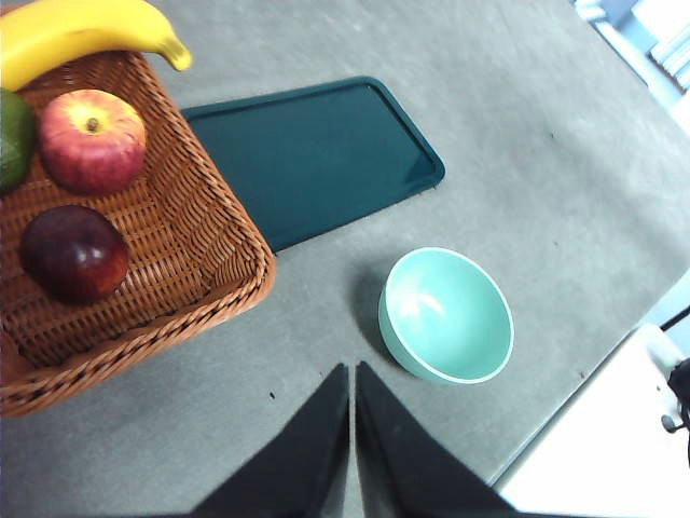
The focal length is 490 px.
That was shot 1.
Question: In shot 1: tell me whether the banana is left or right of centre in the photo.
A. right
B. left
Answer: B

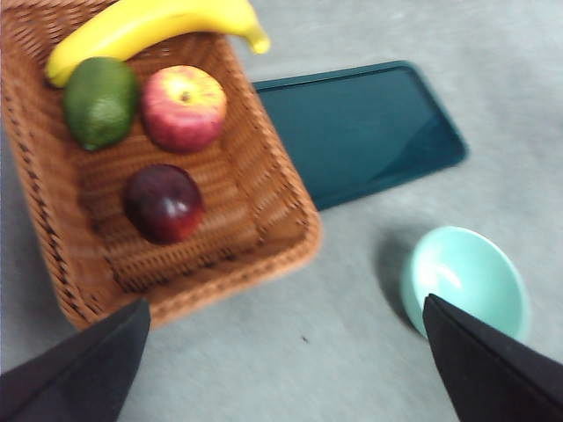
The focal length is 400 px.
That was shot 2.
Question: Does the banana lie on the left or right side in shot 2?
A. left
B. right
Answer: A

